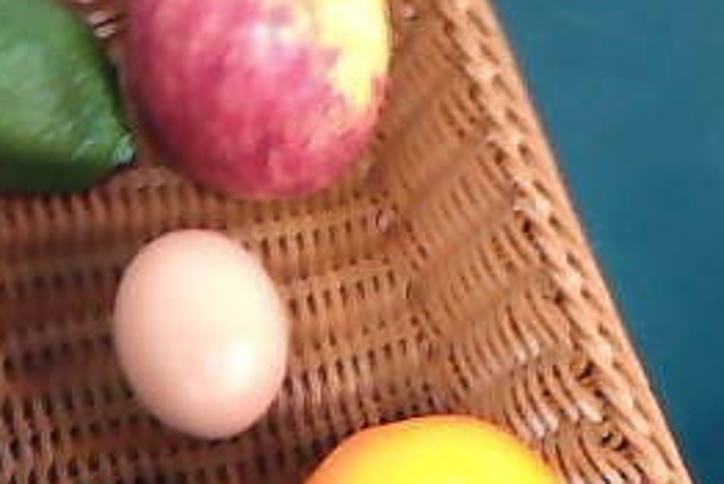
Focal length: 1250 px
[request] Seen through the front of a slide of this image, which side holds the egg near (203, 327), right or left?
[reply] left
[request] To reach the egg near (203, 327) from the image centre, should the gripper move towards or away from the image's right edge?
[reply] away from
